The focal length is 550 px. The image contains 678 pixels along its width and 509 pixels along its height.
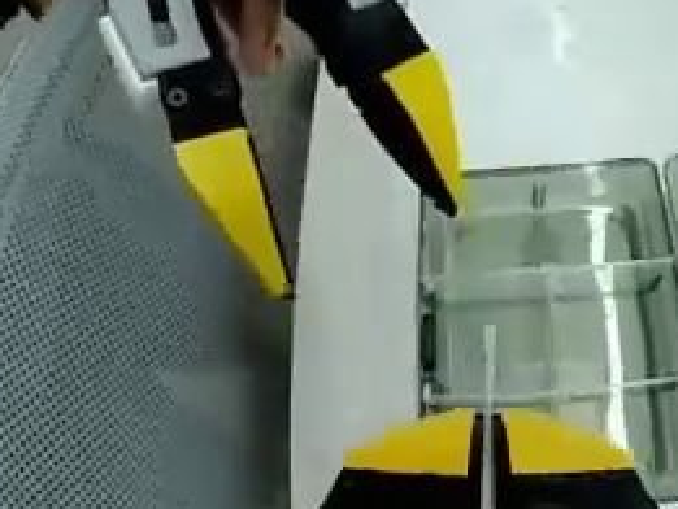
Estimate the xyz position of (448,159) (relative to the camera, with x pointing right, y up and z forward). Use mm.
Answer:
(33, 28, 161)

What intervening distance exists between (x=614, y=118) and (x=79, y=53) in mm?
311

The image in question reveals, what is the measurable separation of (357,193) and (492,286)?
0.099m

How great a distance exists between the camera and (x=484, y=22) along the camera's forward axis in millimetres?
343

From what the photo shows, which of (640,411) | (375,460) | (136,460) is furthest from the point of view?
(136,460)

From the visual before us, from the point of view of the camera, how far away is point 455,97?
328 mm

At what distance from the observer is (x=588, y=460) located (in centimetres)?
8.5

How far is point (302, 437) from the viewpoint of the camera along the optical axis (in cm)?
28.6

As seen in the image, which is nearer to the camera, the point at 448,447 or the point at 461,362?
the point at 448,447

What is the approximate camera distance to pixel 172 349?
0.293 m

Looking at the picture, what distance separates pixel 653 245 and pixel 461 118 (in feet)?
0.467

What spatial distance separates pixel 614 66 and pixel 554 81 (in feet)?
0.139

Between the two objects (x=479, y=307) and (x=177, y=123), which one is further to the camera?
(x=479, y=307)

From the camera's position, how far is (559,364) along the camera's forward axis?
0.256m

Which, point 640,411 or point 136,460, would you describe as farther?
point 136,460

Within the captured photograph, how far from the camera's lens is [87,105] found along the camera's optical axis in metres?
0.265

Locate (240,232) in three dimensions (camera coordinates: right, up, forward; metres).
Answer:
(-0.026, 0.005, 0.143)

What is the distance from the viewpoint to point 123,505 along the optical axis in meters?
0.256

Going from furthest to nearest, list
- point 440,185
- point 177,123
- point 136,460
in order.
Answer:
point 136,460, point 440,185, point 177,123

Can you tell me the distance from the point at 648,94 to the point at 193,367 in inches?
12.45

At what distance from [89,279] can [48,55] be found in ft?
0.380

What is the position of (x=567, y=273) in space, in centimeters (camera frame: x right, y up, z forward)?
(11.8, -1.2, 26.9)

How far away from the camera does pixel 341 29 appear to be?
0.158 m
